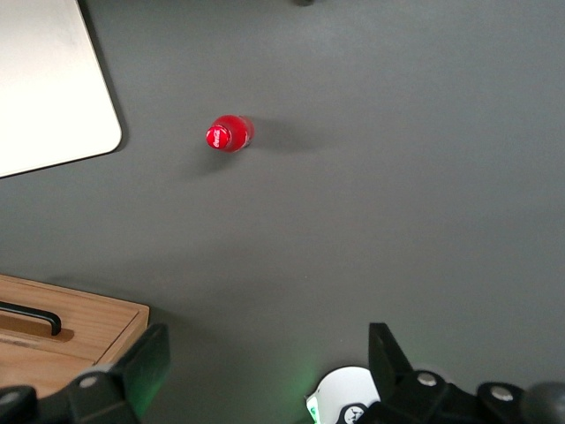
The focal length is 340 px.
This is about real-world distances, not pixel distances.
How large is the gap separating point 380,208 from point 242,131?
28.9 cm

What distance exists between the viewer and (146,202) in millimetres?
612

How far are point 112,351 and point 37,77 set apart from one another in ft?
1.52

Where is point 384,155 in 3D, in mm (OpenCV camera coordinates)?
(173, -101, 600)

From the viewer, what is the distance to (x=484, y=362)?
0.72 meters

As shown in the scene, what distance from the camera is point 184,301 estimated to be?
2.179 feet

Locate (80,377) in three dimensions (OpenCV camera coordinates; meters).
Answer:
(-0.062, 0.050, 0.101)

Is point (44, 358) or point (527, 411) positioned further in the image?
point (44, 358)

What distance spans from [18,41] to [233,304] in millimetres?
572

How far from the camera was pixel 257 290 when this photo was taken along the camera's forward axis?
661 mm

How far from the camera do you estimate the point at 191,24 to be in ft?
1.77

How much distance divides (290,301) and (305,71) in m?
0.42

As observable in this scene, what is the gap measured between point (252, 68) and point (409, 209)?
371 millimetres

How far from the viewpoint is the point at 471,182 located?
0.61 m

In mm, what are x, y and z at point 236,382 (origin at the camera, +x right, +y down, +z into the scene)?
(-106, 358, 715)

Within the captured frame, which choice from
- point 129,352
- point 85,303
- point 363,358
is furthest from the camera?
point 363,358

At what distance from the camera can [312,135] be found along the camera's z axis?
588 millimetres

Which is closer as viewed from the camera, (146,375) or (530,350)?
(146,375)

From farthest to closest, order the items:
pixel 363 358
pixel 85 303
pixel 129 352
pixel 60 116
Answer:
1. pixel 363 358
2. pixel 85 303
3. pixel 60 116
4. pixel 129 352

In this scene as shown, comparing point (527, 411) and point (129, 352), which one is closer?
point (527, 411)

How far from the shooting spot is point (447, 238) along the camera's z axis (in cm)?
63.7

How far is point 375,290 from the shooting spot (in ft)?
2.19

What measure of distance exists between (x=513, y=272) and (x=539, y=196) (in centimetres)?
15.4
